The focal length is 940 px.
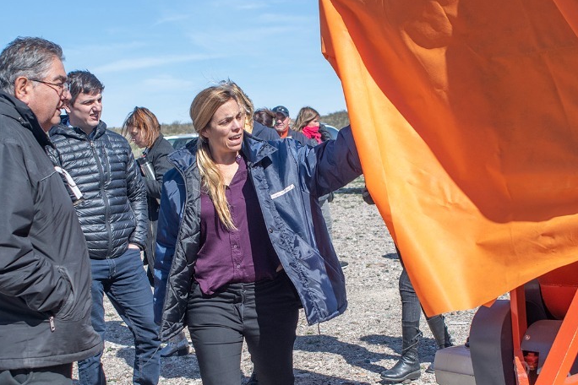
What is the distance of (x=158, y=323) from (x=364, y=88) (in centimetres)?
171

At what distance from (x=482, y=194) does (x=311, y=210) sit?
111 centimetres

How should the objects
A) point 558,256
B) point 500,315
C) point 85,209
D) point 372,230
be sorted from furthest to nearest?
point 372,230 → point 85,209 → point 500,315 → point 558,256

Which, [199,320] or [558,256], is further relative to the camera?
[199,320]

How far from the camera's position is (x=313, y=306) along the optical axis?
14.7 feet

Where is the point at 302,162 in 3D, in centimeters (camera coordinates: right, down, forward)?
(7, -15, 467)

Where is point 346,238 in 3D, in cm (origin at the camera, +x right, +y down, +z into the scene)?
(96, 77, 1571)

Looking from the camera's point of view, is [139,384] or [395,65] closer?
[395,65]

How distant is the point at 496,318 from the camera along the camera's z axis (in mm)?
4176

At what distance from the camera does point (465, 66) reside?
3696 millimetres

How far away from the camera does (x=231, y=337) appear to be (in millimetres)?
4623

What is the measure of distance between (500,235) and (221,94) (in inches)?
64.5

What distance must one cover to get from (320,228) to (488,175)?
1.21 metres

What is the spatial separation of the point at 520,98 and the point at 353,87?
0.72m

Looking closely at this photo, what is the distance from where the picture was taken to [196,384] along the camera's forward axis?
7551mm

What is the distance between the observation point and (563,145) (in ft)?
11.5

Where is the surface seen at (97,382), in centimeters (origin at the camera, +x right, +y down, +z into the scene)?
(-121, 122, 608)

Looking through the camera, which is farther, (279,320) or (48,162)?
(279,320)

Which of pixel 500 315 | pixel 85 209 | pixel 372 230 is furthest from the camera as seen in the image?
pixel 372 230

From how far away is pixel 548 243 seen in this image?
3.56m

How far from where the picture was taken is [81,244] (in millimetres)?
3884

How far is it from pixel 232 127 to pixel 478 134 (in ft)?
4.44

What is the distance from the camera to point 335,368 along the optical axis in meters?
7.67
